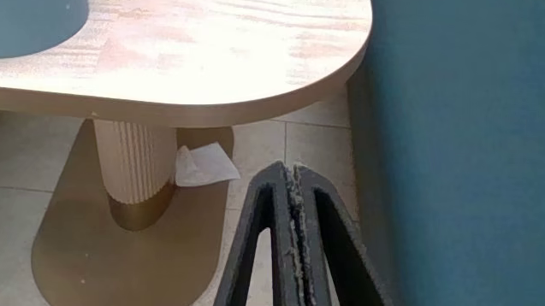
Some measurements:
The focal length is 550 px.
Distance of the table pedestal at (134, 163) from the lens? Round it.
Maybe 102 cm.
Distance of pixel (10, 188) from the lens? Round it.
Maybe 119 cm.
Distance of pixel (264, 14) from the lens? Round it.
Maybe 45 cm.
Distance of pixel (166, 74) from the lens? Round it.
Maybe 38 cm.
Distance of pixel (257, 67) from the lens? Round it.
Maybe 39 cm.
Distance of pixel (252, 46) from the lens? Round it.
Maybe 41 cm.
